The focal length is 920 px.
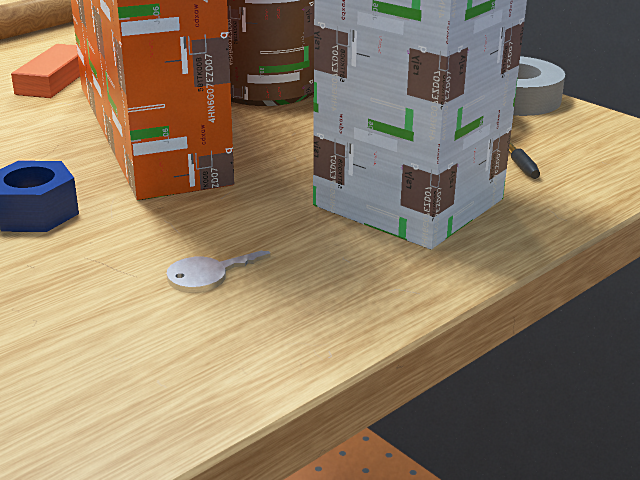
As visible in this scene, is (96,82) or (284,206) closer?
(284,206)

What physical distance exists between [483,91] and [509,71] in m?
0.024

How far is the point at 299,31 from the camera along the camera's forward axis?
57.5cm

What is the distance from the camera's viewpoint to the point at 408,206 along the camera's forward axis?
1.425 feet

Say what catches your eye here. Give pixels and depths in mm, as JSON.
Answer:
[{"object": "plug", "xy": [524, 162], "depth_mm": 508}, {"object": "block", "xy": [47, 72], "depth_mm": 603}]

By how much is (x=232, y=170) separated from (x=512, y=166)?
157 mm

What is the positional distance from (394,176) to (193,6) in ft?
0.413

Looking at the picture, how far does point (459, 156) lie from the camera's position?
0.428 metres

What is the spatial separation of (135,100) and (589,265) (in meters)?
0.236

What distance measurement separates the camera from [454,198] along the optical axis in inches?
17.23

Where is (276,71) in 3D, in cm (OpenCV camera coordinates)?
(-2.7, -10.6, 58.1)

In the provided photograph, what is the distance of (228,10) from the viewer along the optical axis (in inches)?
22.29

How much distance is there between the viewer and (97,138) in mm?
549

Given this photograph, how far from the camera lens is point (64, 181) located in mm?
451

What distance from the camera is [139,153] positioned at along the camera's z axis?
1.529 ft

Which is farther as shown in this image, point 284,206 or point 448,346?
point 284,206

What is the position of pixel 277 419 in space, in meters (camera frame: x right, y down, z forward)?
(-0.015, 0.064, 0.330)

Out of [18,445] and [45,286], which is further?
[45,286]
